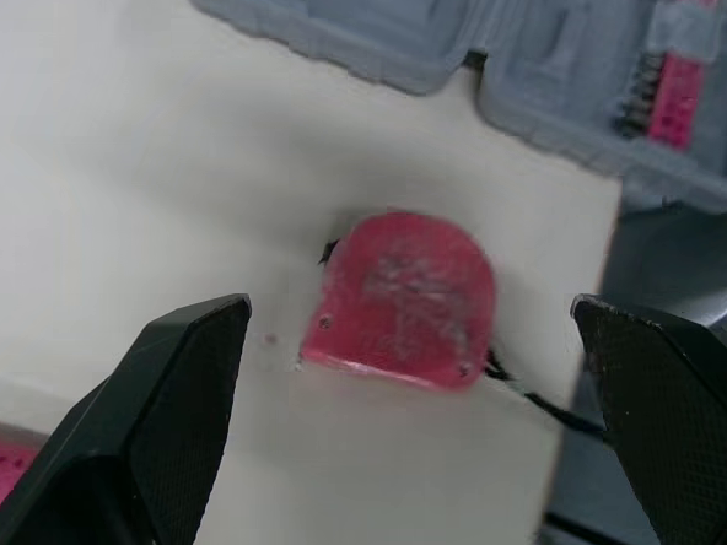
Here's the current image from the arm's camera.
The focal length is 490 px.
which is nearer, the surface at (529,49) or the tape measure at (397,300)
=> The tape measure at (397,300), it seems.
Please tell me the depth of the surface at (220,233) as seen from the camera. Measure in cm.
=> I'd estimate 16.6 cm.
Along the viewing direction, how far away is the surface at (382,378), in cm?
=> Looks like 15.5 cm.
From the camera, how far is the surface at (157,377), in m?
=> The depth is 0.064 m.
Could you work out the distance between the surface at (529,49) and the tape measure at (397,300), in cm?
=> Roughly 12.5 cm.
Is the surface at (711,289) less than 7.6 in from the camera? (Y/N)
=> N
